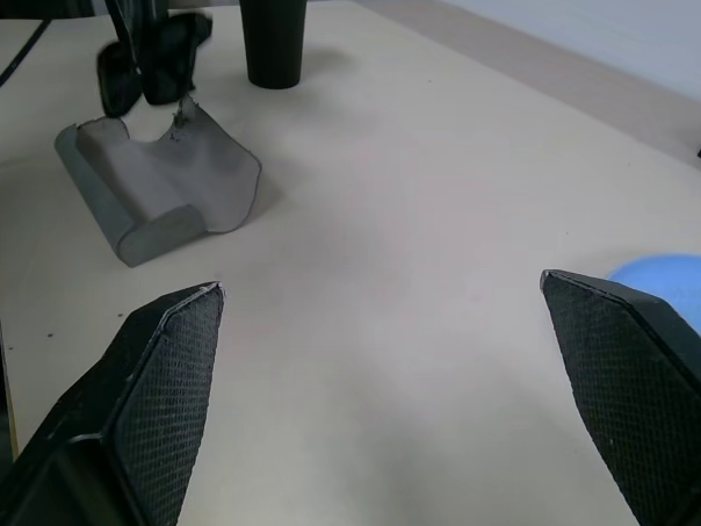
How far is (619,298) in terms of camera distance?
0.077 metres

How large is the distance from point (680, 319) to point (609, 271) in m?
0.307

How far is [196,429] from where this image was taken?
79 millimetres

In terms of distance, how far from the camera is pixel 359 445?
219 millimetres

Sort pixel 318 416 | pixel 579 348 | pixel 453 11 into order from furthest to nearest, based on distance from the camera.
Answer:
pixel 453 11
pixel 318 416
pixel 579 348

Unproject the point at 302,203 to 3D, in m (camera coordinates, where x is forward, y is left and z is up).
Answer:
(0.365, 0.038, 0.047)

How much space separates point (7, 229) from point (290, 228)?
203mm

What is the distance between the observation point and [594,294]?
0.082 m

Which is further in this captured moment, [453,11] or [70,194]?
[453,11]

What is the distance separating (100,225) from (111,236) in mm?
19

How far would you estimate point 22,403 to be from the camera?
0.222 meters

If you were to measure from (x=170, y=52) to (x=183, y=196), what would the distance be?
9.8cm

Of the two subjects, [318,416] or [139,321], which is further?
[318,416]

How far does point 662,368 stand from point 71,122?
0.498 m

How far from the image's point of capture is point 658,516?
0.214ft

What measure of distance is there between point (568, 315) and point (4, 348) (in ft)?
0.927

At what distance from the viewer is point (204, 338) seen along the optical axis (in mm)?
87

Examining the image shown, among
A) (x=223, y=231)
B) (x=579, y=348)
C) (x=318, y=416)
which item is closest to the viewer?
(x=579, y=348)

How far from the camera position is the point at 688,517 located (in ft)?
0.204

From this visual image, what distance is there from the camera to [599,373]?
0.265ft

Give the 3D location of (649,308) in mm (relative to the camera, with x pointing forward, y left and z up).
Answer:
(74, -48, -7)

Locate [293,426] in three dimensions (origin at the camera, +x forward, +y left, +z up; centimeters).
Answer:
(22.1, 2.8, -8.0)
